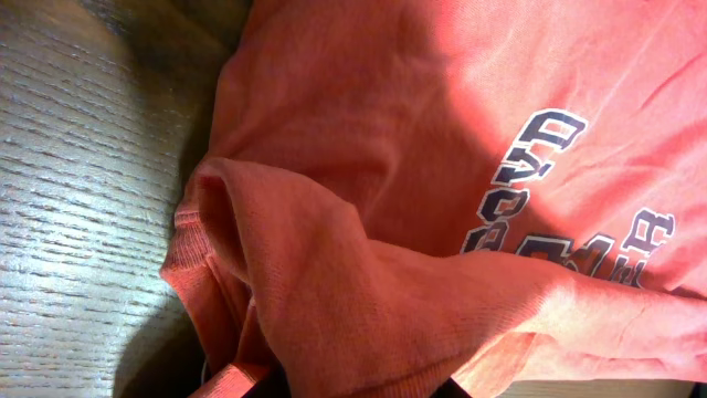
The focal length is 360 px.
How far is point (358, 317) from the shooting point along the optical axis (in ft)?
0.25

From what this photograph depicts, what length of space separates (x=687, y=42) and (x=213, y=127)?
262 millimetres

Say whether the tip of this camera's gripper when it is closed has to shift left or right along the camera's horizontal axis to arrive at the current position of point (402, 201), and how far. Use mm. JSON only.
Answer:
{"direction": "right", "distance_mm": 21}

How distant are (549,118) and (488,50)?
0.05 m

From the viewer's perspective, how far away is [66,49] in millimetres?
97

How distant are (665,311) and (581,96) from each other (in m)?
0.22

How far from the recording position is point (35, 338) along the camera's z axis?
0.386 feet

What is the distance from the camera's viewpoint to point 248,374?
130 millimetres

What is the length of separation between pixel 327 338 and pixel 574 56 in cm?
17.1

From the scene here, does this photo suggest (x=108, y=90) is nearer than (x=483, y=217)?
Yes

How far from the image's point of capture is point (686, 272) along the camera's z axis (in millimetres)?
308

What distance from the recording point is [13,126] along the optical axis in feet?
0.32

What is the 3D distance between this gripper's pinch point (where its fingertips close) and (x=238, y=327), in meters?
0.07

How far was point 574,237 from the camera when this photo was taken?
0.743ft

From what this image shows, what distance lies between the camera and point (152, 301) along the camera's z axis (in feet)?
0.43

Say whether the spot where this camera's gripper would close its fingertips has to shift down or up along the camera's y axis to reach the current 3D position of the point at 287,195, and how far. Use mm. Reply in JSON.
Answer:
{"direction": "up", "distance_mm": 35}

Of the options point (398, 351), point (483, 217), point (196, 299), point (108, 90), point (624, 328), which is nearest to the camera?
point (398, 351)

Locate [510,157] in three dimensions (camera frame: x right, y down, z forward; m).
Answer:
(0.073, -0.020, 0.169)

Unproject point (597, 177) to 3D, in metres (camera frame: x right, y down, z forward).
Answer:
(0.144, -0.014, 0.214)

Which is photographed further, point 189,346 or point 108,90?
point 189,346

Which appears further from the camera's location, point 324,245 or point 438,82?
point 438,82

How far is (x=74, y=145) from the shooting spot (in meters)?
0.10

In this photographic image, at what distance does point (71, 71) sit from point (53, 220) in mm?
45

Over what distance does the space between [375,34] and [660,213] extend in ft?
0.88

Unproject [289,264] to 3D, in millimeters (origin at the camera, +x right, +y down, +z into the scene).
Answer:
(-16, 15, 85)

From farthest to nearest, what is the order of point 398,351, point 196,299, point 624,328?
point 624,328 → point 196,299 → point 398,351

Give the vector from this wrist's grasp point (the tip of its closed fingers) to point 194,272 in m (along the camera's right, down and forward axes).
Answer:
(-0.053, -0.009, 0.025)
